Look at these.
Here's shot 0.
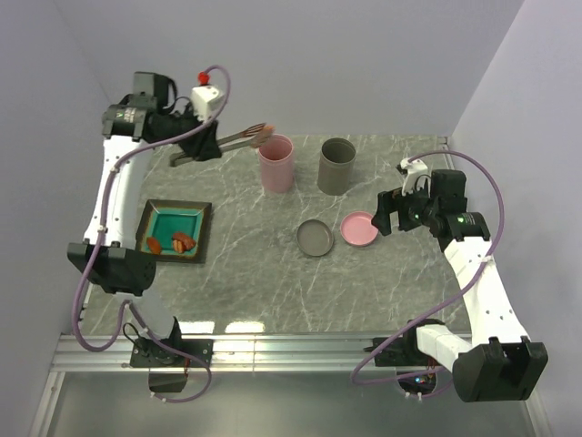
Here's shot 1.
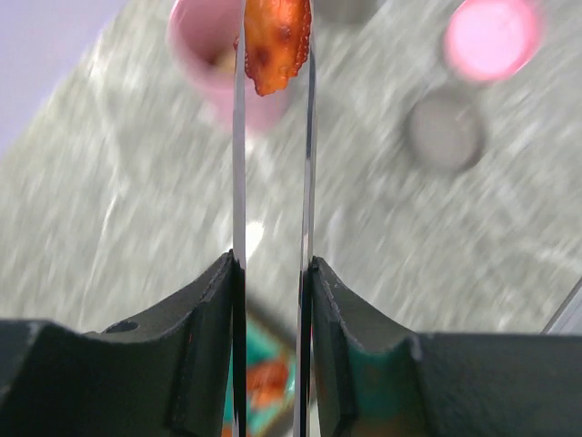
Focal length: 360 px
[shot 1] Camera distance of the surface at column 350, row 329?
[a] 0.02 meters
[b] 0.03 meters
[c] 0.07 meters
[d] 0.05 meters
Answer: [c]
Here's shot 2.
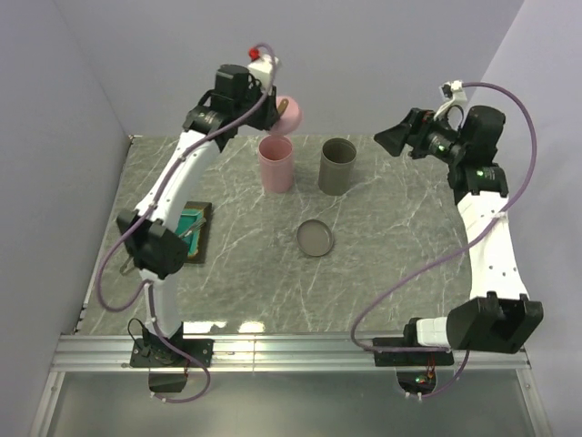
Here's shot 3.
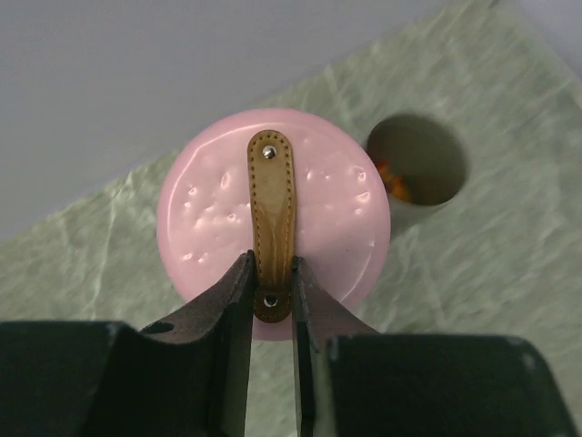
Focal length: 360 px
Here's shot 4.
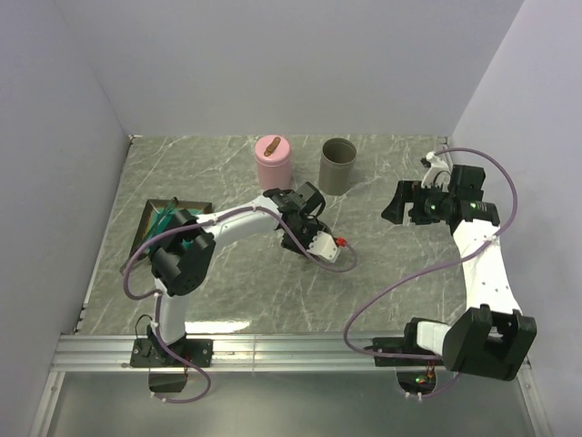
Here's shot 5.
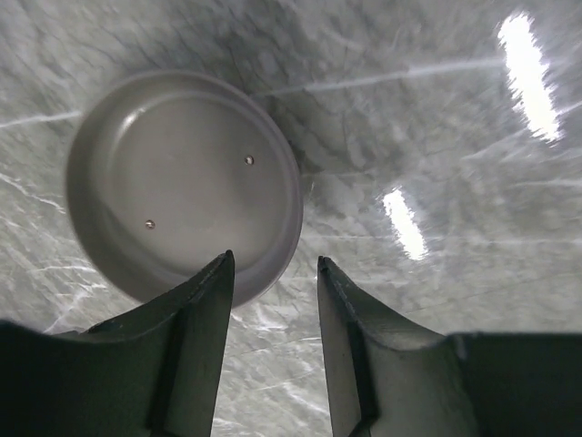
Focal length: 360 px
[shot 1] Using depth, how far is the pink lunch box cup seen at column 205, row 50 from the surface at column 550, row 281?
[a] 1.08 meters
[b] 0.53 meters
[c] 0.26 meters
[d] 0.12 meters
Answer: [b]
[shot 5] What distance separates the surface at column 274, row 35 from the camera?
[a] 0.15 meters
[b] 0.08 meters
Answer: [a]
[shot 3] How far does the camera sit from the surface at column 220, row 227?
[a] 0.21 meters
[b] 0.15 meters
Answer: [b]
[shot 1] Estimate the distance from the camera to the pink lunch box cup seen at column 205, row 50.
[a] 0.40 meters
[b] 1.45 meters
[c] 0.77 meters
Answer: [a]
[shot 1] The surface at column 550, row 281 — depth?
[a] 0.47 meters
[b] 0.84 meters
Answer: [a]
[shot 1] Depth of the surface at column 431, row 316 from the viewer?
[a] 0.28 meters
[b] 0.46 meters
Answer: [b]
